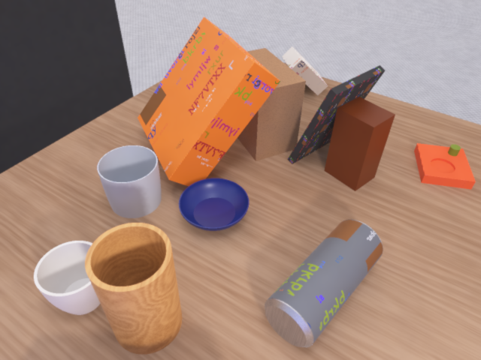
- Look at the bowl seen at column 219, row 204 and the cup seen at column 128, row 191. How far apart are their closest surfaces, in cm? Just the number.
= 2.8
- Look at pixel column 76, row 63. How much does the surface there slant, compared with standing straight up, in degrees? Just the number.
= 0
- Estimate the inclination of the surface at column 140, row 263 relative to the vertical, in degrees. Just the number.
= 1
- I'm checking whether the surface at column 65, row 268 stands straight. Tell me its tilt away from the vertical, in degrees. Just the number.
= 13
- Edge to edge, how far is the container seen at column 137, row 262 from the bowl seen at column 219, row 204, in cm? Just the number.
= 7.6
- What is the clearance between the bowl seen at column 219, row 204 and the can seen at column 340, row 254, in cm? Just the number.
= 8.9
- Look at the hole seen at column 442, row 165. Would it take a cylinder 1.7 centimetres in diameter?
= yes
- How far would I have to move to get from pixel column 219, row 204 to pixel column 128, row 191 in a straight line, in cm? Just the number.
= 11.1
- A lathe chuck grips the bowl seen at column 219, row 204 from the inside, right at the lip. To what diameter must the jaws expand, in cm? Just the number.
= 8.0
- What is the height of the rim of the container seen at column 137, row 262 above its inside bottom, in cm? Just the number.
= 10.1
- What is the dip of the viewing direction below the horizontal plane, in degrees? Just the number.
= 42
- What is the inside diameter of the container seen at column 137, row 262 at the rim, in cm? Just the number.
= 5.7
